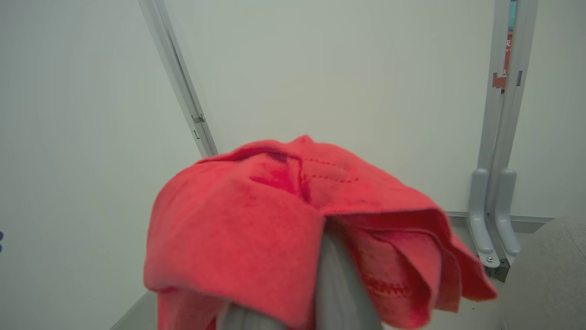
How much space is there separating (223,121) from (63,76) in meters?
0.49

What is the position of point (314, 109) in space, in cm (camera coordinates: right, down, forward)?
(7.3, -18.3, 75.1)

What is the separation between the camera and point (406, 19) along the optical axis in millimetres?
555

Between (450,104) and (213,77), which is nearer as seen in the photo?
(450,104)

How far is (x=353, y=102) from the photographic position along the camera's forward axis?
27.33 inches

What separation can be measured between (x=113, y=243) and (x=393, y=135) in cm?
87.0

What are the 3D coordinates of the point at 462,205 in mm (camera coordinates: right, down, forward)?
(544, 133, 706)

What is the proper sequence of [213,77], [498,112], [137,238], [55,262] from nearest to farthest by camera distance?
1. [55,262]
2. [498,112]
3. [137,238]
4. [213,77]

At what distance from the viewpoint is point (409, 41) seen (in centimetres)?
57.3

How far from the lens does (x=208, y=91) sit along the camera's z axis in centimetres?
87.6

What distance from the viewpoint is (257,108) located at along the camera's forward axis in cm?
82.9

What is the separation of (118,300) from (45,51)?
2.180 ft

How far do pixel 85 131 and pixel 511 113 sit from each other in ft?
3.57

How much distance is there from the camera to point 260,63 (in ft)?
2.45

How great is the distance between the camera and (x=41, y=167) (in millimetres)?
476

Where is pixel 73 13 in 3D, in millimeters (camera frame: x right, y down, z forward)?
(-554, -379, 529)

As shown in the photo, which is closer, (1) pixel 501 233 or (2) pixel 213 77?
(1) pixel 501 233

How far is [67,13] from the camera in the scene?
1.701ft

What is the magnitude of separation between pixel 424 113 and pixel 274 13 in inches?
20.77

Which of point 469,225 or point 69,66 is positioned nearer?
point 69,66

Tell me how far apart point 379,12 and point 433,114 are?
1.023 feet

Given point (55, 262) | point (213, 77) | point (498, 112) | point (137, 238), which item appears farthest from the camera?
point (213, 77)

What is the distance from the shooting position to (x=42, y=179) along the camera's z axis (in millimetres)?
478
